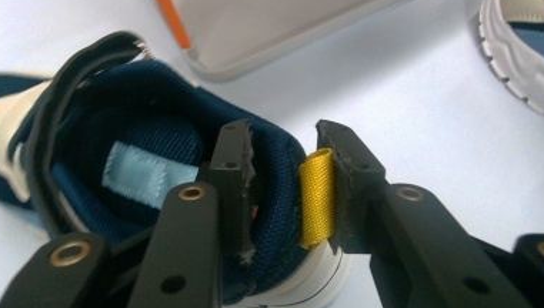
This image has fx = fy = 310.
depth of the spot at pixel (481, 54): 23 centimeters.
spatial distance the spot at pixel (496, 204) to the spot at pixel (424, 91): 8 centimeters.
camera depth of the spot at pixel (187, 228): 6 centimeters.
